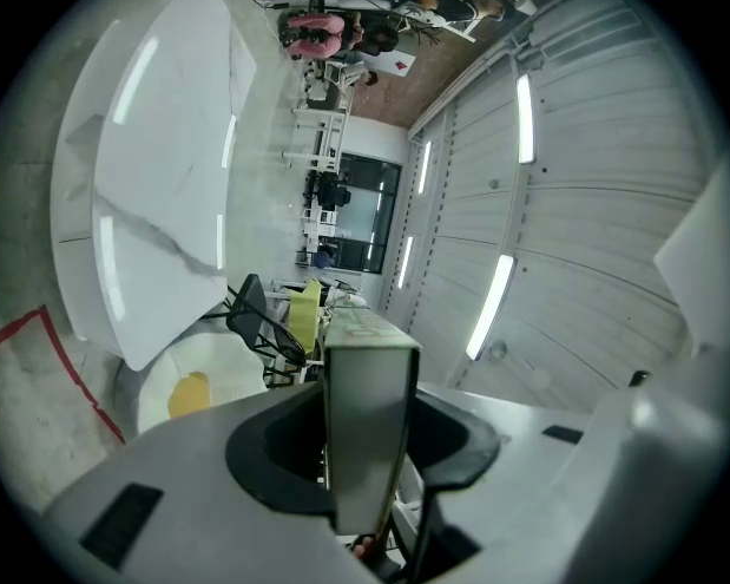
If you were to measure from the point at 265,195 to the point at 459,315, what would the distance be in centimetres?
334.3

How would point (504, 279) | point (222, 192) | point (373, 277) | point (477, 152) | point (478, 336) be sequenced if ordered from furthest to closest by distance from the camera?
point (373, 277)
point (477, 152)
point (478, 336)
point (504, 279)
point (222, 192)

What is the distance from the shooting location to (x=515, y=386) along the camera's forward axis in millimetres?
1524

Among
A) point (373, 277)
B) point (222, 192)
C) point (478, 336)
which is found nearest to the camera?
point (222, 192)

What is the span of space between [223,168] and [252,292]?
74.4cm

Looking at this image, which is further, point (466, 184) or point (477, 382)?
point (466, 184)

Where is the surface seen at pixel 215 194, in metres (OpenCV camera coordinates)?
(-0.528, -0.350, 0.468)

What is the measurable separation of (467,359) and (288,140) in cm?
426.6

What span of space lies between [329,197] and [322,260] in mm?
1644

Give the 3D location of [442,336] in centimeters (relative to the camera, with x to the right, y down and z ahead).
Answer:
(142.8, 82.0, 305.7)

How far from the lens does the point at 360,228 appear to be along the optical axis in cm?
484.4

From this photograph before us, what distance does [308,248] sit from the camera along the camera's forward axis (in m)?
4.726

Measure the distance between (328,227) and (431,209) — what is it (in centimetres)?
260.3

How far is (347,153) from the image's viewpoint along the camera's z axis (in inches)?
165.25

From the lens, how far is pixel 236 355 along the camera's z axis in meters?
0.847

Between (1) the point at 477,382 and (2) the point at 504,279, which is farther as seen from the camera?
(1) the point at 477,382

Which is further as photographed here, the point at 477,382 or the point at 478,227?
the point at 478,227

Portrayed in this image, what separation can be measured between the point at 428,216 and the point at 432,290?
63.07 inches

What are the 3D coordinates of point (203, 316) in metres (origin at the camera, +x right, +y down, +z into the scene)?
(-0.853, 0.130, 0.738)

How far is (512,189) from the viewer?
1574mm

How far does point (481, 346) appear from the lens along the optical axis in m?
1.779

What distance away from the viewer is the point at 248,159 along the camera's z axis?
1.321 meters

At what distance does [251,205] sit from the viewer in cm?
165.4
